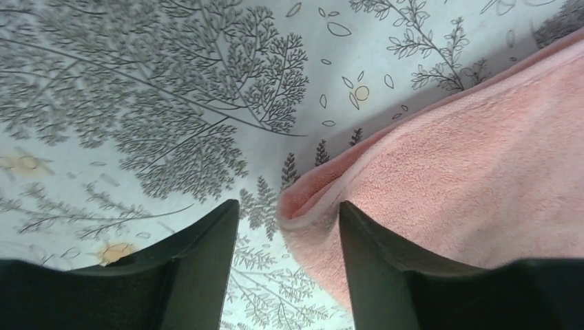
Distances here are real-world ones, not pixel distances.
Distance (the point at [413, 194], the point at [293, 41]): 3.9 in
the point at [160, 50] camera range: 4.7 in
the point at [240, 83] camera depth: 5.2 in
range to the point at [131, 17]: 4.4 in
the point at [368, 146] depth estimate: 5.7 in
